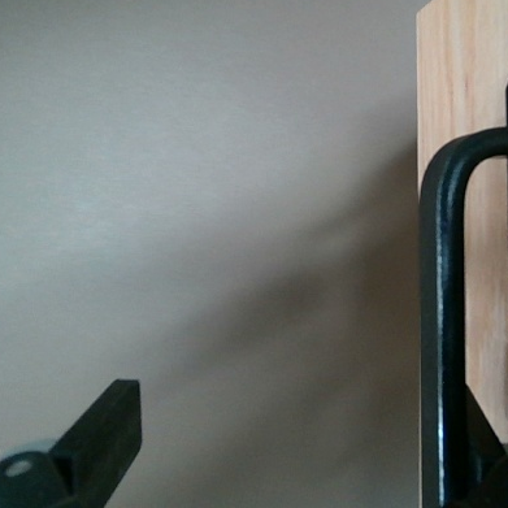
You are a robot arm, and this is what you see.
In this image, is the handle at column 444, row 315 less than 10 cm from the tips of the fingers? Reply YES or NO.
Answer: YES
